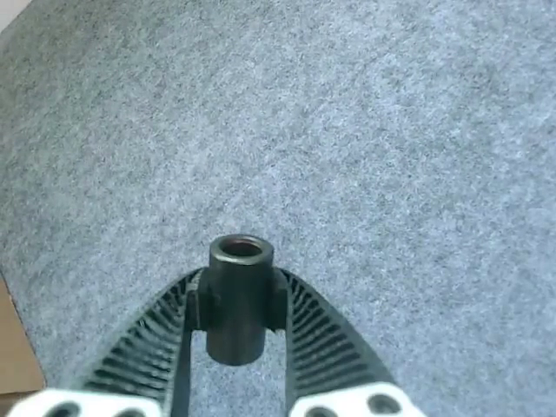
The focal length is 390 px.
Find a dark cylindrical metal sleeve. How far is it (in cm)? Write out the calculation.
Location: (238, 277)
Edge pixels: (234, 365), (239, 235)
Apparent size = √((239 - 234)² + (365 - 235)²) = 130 px
Physical size ≈ 3.9 cm
Distance from the camera = focal length · physical size / apparent size = 390 · 3.9 / 130 = 11.7 cm
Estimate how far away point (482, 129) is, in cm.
17.8
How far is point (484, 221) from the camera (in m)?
0.165
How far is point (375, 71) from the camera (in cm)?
20.7
